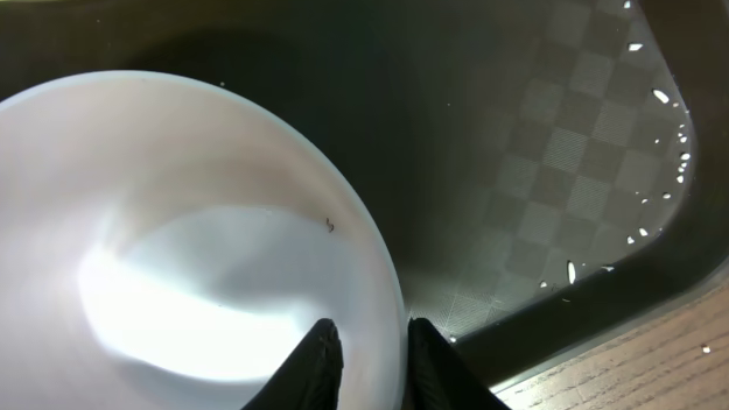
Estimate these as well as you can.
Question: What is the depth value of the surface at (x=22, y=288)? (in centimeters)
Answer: 9.8 cm

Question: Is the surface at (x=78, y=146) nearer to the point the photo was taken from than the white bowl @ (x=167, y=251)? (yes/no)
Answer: Yes

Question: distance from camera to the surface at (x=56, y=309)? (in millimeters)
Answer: 105 mm

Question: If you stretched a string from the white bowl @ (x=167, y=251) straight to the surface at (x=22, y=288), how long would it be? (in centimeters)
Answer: 3.5 cm

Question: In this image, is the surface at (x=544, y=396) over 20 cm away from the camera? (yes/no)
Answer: No

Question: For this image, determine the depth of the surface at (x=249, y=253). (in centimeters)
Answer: 11.1 cm

